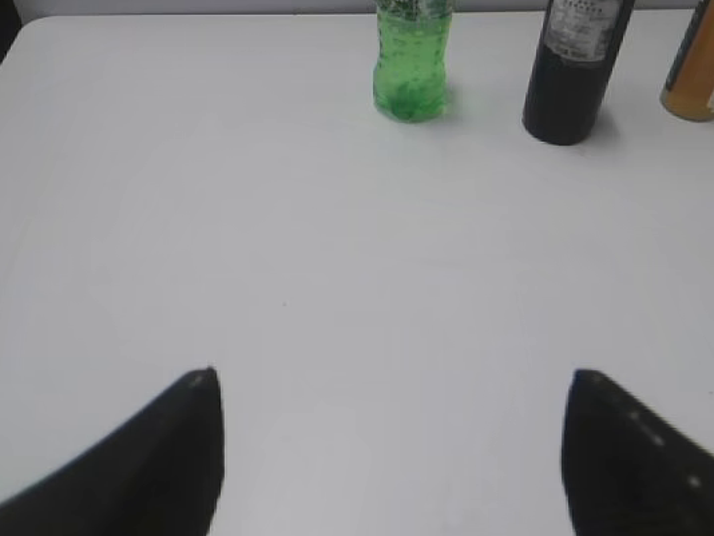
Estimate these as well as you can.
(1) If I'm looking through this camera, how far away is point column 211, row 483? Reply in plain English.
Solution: The image puts point column 211, row 483 at a depth of 11.4 cm.
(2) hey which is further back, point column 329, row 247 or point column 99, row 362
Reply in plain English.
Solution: Between point column 329, row 247 and point column 99, row 362, the more distant from the lens is point column 329, row 247.
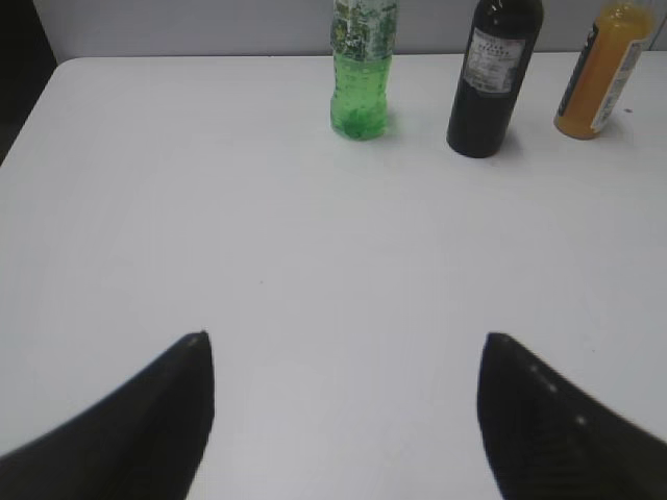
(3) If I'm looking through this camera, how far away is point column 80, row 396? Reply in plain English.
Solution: The image puts point column 80, row 396 at a depth of 32.2 cm.
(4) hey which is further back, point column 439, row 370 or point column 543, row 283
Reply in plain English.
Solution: Between point column 439, row 370 and point column 543, row 283, the more distant from the lens is point column 543, row 283.
